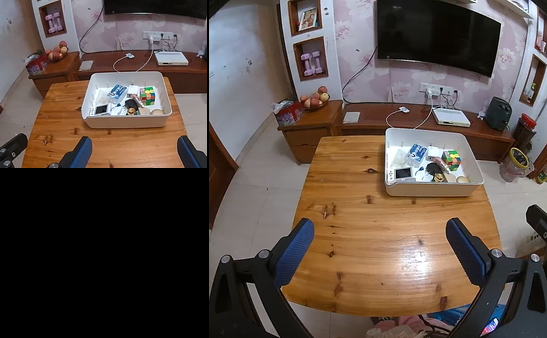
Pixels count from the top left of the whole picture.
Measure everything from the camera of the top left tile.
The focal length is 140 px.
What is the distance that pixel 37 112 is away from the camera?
5.051 feet

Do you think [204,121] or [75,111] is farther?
[204,121]

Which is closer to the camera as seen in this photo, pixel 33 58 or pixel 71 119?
pixel 71 119

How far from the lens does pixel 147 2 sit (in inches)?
42.74

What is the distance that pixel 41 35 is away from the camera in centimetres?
140.3

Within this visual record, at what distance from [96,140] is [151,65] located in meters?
0.997

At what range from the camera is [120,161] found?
378 millimetres

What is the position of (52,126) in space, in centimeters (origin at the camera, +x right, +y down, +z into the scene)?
(-22.0, 16.8, 53.4)

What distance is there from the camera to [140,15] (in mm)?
1242

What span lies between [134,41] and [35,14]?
116.0 centimetres

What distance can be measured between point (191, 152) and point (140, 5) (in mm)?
1341

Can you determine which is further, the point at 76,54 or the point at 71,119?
the point at 76,54

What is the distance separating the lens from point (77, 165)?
0.087 meters

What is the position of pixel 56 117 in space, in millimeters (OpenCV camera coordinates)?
(-212, 138, 565)

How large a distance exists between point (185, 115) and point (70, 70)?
1190 mm

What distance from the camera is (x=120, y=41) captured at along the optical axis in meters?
1.466

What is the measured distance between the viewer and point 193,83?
3.998 ft

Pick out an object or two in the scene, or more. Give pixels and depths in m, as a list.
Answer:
- colourful puzzle cube [148,96]: 0.499 m
- blue-and-white packet [118,91]: 0.572 m
- black plug [131,103]: 0.522 m
- wooden table [111,157]: 0.393 m
- white bin [126,122]: 0.433 m
